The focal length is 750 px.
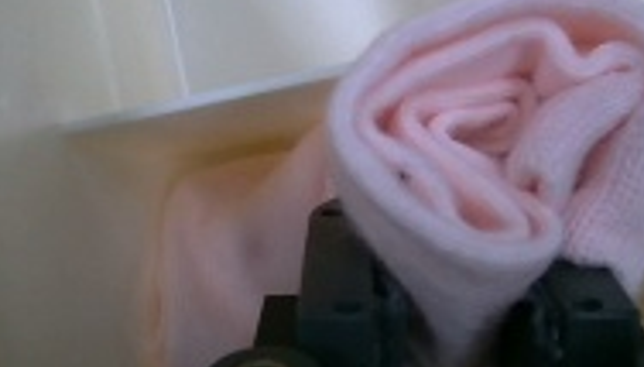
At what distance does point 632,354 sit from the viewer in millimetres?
69

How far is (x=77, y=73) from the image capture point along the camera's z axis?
0.137 metres

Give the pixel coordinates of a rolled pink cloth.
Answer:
(512, 159)

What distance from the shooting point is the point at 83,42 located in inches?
5.38

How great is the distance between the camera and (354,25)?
0.136 metres

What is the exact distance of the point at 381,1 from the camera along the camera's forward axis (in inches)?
5.36

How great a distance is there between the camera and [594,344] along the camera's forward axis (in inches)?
2.72

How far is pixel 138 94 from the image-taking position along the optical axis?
13.4 cm
